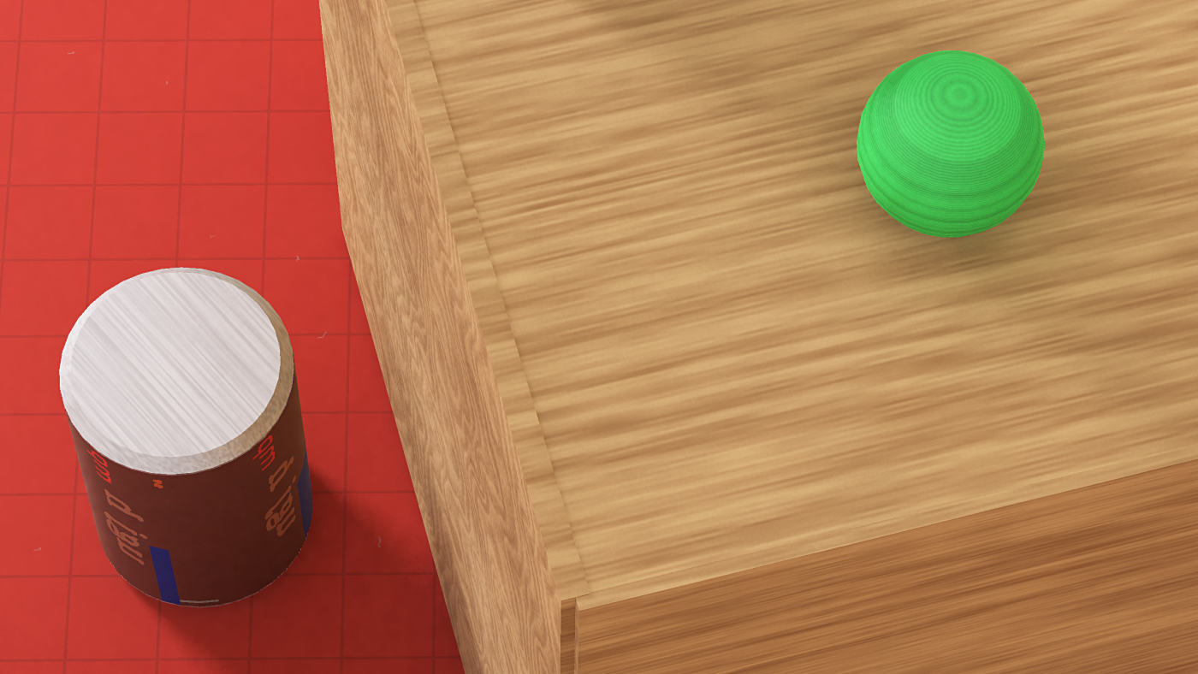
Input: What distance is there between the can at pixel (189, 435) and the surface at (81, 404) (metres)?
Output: 0.036 metres
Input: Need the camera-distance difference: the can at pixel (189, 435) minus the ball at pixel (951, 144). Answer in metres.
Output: 0.243 metres
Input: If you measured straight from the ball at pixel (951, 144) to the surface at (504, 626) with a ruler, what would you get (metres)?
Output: 0.225 metres
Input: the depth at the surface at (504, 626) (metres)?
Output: 1.008 metres
